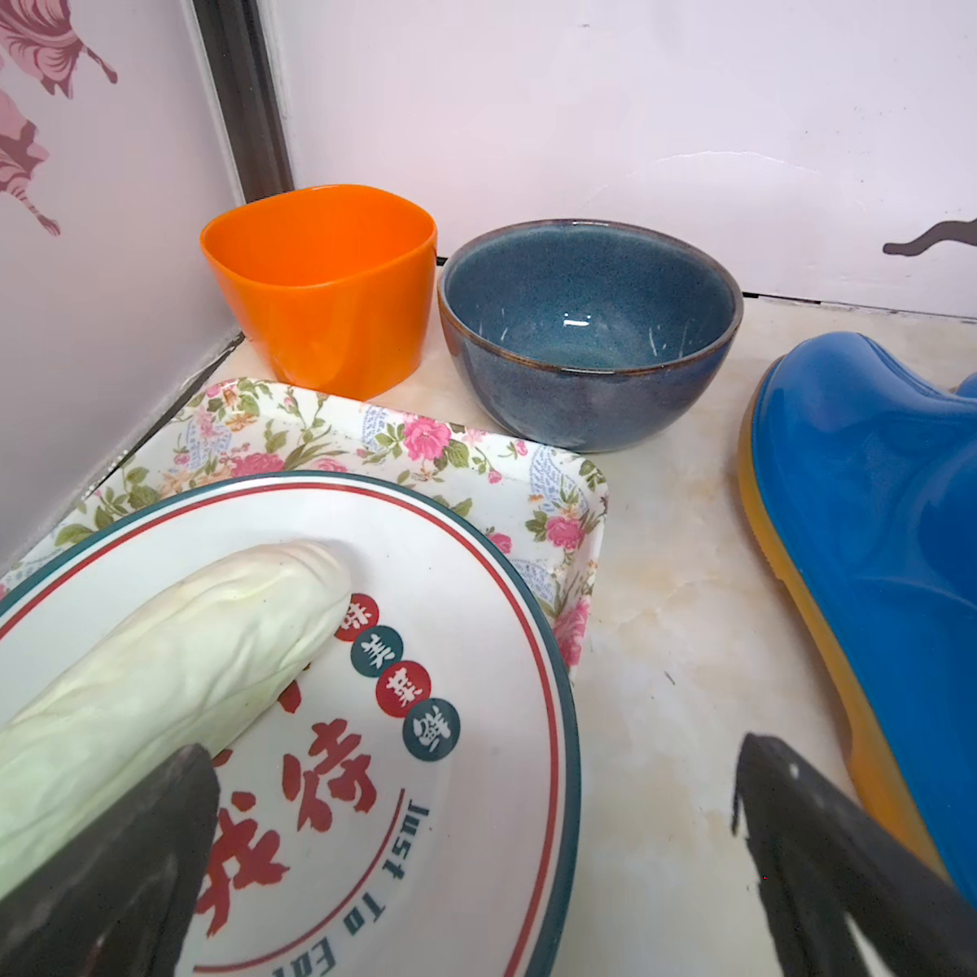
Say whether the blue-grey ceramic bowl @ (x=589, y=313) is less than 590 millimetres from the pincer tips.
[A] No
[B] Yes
B
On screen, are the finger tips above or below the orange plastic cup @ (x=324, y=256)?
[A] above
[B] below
B
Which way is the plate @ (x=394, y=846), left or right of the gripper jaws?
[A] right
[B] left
B
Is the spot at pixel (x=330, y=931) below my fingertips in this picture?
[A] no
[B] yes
B
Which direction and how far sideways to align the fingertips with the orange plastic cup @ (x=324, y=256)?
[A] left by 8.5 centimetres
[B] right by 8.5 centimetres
A
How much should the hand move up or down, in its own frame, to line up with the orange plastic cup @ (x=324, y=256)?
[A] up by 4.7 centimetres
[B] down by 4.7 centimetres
A
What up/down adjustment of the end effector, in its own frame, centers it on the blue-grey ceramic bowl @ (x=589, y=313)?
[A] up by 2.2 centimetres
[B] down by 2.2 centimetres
A
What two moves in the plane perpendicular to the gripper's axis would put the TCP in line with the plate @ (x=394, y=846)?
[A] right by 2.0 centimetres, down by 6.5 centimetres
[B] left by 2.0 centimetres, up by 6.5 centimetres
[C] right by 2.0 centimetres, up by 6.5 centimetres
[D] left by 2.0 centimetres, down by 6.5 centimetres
D
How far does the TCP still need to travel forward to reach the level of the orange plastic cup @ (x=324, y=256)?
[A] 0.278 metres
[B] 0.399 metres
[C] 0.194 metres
A
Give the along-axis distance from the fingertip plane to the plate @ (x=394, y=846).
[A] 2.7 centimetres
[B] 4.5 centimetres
A
